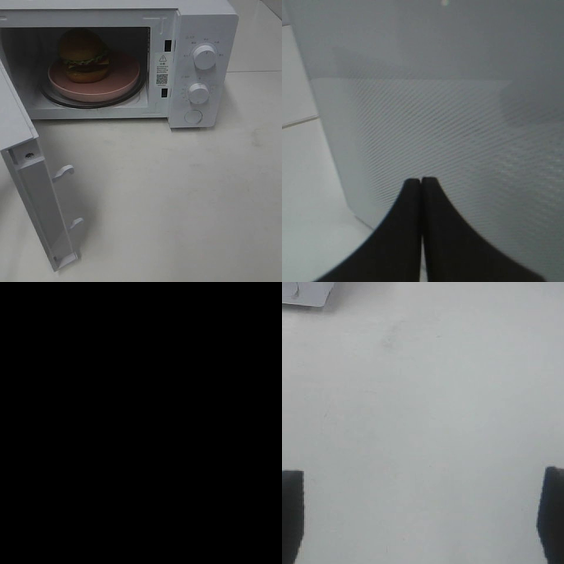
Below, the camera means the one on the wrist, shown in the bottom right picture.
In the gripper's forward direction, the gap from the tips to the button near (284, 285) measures 40.5 centimeters.
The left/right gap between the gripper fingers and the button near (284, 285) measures 15.6 centimeters to the left.
